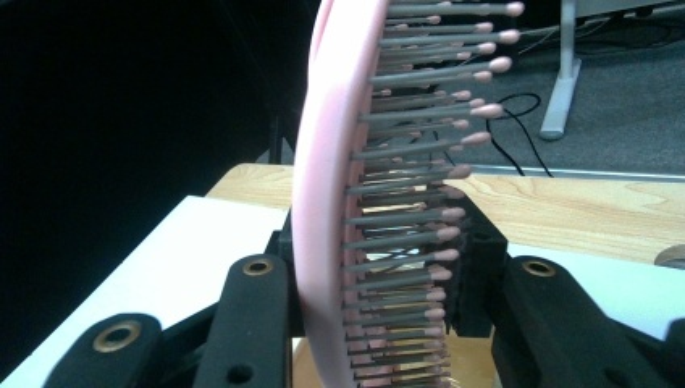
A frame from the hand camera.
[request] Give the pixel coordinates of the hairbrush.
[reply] (331,186)
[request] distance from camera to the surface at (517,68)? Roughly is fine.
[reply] It's about 157 cm away.
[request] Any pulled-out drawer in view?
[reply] no
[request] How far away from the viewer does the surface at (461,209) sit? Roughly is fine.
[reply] About 8 cm from the camera.
